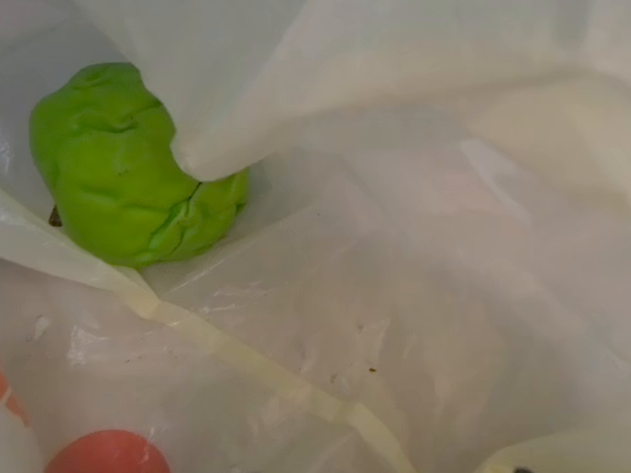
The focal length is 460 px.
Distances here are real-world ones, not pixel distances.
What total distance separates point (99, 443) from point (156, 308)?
1.68 inches

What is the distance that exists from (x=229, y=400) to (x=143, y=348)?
0.036 m

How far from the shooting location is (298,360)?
6.61 inches

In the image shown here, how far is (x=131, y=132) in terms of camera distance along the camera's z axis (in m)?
0.156

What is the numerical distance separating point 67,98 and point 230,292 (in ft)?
0.264

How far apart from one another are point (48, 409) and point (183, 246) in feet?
0.209

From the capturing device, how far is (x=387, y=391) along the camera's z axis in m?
0.160

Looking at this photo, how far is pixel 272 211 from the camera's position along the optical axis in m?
0.197

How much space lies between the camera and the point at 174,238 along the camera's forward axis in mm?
165

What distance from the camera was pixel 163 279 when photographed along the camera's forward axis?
0.184 meters

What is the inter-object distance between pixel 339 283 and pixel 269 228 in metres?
0.036

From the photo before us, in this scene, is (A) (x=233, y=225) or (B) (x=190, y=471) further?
(A) (x=233, y=225)

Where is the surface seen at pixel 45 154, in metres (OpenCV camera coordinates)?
(-0.084, -0.025, 0.162)

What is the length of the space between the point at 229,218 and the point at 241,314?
33 mm

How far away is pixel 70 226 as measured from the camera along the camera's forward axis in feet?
0.544

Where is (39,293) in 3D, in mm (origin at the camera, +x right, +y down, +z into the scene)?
(-97, 19, 184)

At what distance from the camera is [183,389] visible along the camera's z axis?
0.166 metres

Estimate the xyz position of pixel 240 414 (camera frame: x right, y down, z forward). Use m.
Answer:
(-0.023, 0.055, 0.161)

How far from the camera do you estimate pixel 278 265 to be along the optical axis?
0.186 m
